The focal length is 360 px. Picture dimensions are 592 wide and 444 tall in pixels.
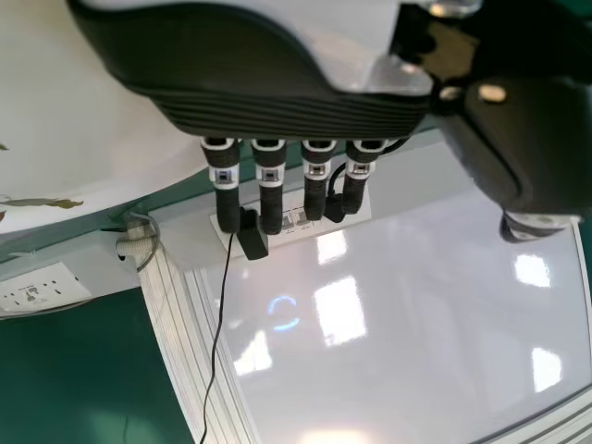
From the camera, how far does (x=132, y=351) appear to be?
505mm

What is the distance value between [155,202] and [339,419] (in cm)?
41.6

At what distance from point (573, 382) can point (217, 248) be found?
2.201 ft

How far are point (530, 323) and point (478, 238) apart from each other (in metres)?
0.180

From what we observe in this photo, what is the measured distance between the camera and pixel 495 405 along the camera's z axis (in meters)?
0.501

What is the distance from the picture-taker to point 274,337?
1.636ft

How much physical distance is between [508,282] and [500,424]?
260mm

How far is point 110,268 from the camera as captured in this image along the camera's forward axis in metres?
0.463

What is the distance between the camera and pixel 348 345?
1.636 feet

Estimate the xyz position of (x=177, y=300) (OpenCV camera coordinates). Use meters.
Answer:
(-0.189, 0.131, 0.502)

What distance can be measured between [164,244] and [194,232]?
0.048 m

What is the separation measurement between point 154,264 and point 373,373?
1.186 ft

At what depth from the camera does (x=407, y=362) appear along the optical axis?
0.499m

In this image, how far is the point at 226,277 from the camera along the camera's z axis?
19.80 inches

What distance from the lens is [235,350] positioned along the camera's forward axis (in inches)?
19.61

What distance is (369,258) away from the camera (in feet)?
1.640

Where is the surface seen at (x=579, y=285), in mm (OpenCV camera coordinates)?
(473, 128, 504)

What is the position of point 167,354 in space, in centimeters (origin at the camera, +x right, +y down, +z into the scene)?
(-21.0, 21.9, 50.0)
